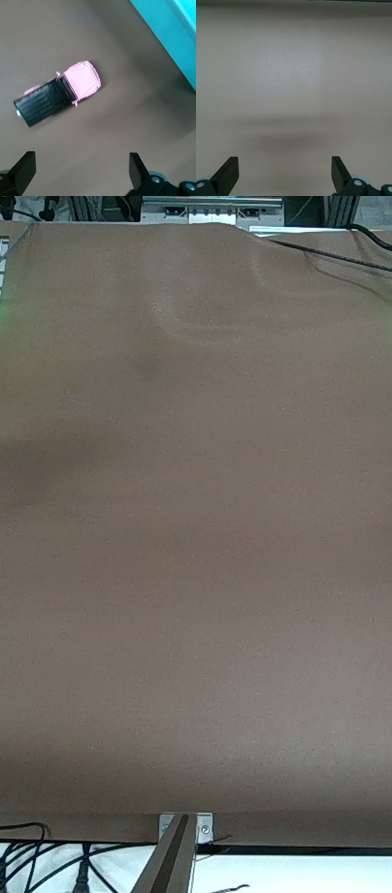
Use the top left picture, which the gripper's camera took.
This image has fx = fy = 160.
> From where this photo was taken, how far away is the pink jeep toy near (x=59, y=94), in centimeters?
About 22.9 cm.
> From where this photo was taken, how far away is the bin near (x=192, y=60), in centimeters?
About 19.3 cm.
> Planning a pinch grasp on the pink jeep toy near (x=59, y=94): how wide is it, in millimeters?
About 45 mm.
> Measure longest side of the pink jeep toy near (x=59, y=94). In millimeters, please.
About 131 mm.
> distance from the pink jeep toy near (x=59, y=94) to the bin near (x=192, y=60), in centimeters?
About 17.8 cm.
